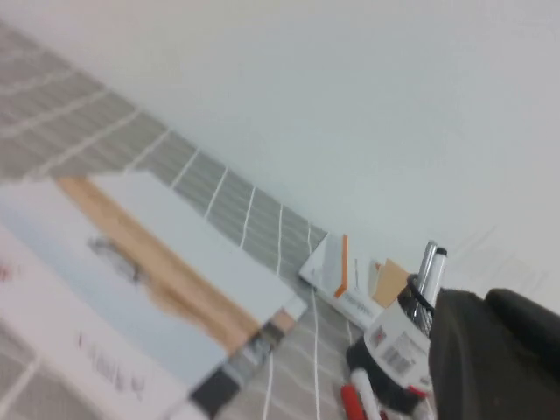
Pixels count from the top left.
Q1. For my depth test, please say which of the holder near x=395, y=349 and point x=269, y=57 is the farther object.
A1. point x=269, y=57

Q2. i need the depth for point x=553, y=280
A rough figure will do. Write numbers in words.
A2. eighty-one centimetres

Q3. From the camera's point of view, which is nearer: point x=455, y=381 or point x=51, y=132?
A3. point x=455, y=381

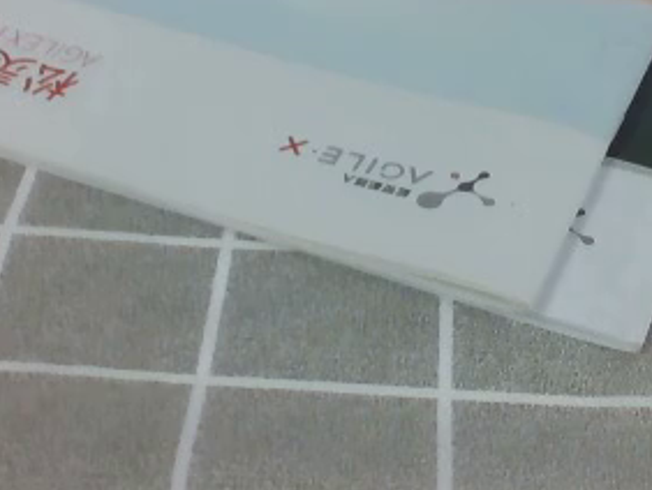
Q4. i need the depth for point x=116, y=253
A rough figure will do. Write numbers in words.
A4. thirty-one centimetres

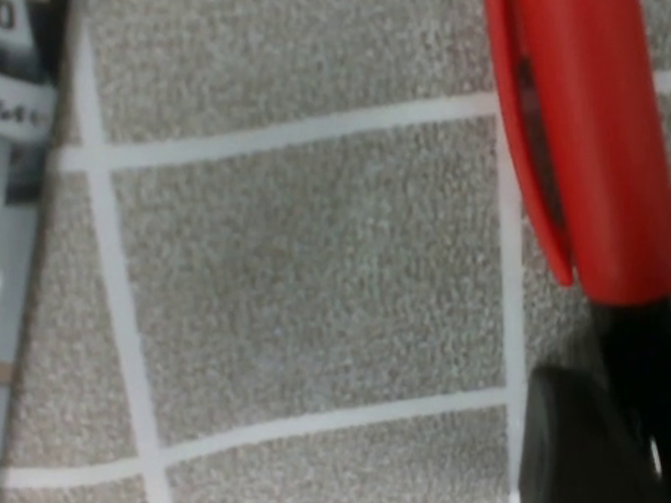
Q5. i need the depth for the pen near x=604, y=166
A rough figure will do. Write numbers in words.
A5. ten centimetres

